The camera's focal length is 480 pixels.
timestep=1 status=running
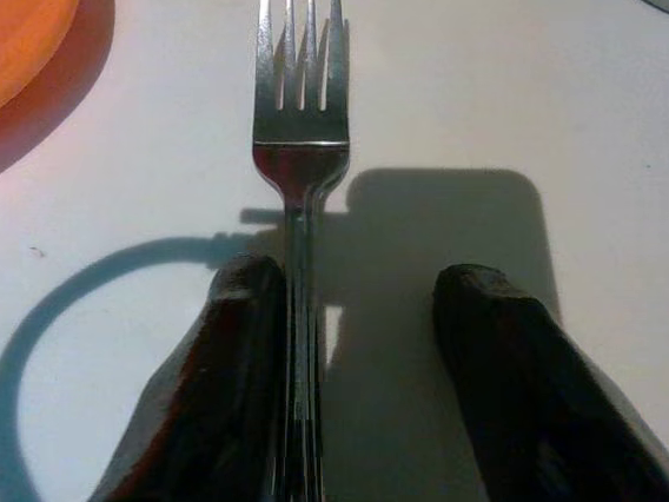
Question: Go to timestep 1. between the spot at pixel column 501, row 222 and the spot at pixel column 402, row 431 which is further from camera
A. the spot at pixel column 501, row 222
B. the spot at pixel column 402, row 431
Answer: A

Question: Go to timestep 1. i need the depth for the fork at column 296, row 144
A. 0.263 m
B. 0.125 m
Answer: B

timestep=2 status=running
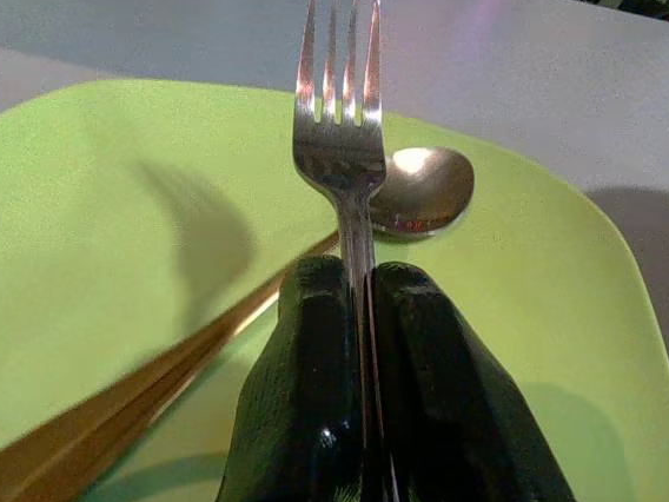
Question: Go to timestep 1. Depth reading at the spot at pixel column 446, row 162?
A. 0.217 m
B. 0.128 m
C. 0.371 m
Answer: B

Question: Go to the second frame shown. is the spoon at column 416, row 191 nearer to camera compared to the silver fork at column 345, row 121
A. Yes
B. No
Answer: B

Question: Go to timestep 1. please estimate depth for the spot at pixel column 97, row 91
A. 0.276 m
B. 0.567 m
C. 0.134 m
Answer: C

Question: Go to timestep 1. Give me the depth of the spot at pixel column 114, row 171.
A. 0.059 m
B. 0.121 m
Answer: B

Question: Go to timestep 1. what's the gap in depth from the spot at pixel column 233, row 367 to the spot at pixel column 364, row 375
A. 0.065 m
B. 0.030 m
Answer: B

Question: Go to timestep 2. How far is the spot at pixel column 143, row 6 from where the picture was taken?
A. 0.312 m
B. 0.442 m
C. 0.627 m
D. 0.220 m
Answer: A

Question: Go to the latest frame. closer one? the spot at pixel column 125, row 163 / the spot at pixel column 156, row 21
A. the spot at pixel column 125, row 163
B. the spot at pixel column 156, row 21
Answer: A

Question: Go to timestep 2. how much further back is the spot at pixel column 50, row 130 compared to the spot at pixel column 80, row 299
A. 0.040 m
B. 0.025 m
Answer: A

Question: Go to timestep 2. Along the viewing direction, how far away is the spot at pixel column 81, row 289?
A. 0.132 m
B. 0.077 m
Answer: A

